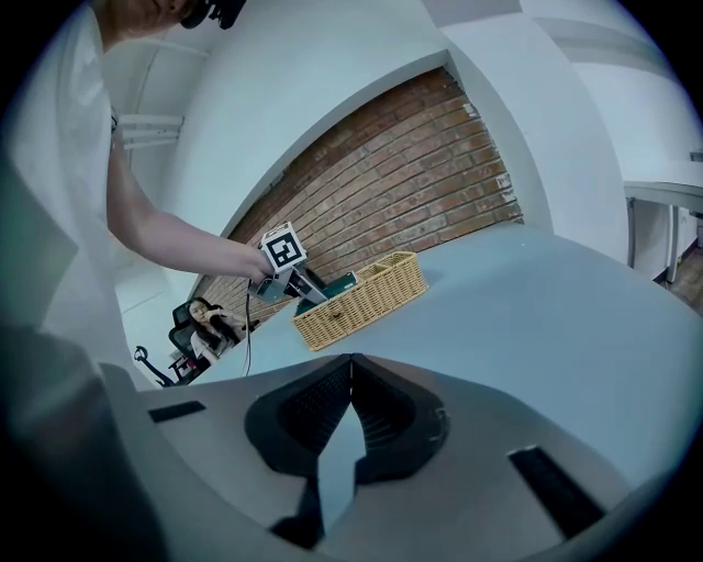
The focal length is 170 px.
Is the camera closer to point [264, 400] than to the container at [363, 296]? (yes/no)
yes
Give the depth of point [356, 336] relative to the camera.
33 centimetres, roughly.
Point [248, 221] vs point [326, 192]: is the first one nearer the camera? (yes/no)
no
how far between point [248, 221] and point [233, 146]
I'd say 50 centimetres.
